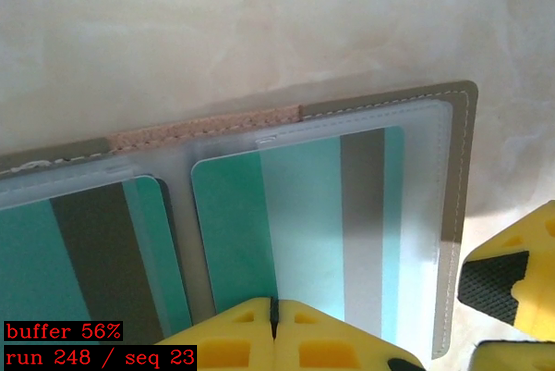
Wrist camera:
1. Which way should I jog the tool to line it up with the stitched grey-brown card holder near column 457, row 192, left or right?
Right for the stitched grey-brown card holder near column 457, row 192.
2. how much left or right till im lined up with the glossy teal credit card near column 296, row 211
I'd say 5 millimeters to the right.
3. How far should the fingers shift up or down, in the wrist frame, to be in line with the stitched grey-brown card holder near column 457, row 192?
14 millimeters up relative to the gripper axis.
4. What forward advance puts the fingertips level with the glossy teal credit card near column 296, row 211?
10 millimeters forward.
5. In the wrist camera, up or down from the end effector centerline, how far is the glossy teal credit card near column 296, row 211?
It's 26 millimeters up.
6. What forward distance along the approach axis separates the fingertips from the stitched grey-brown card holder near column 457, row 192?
45 millimeters from the fingertips.
